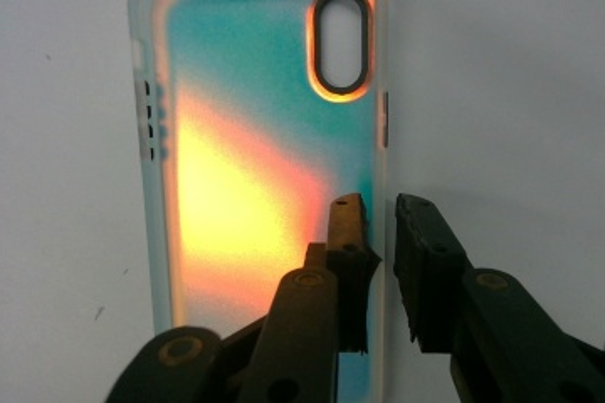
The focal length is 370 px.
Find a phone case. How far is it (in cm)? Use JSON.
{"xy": [264, 138], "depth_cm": 11.4}
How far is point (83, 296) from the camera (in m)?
0.127
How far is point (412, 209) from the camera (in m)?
0.084
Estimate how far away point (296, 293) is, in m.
0.065
